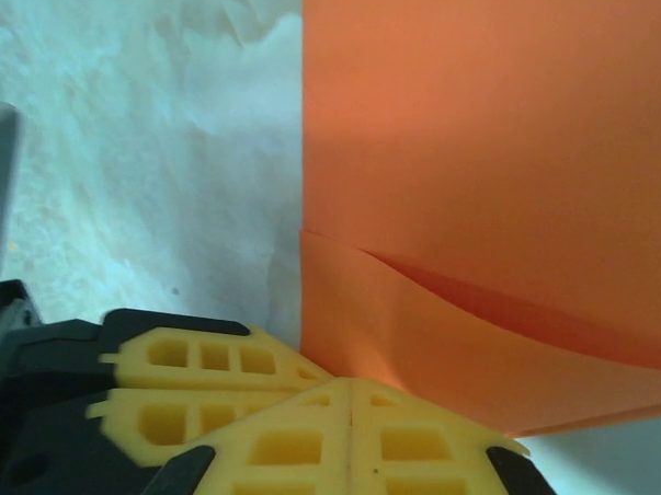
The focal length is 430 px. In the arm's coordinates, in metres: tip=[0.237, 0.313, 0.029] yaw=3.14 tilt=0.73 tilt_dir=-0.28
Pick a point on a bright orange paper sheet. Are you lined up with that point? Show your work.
Bright orange paper sheet: at (502, 232)
Going straight down, the gripper lands at: (392, 371)
Gap right in the image: about 0.022 m
Gap up in the image: about 0.038 m
Image right, in the arm's axes = (cos(yaw), sin(yaw)) = (cos(3.14), sin(3.14)) = (-1.000, 0.002)
Image up, in the arm's axes = (-sin(yaw), cos(yaw)) = (-0.002, -1.000)
Move = gap right * image right + gap up * image up = 0.022 * (-1.000, 0.002) + 0.038 * (-0.002, -1.000) = (-0.022, -0.038) m
New position = tip + move = (0.237, 0.313) + (-0.022, -0.038) = (0.215, 0.275) m
Distance to move = sqrt((-0.022)^2 + (-0.038)^2) = 0.044 m
Lined up (within 0.02 m)? 0.044 >= 0.02, so no
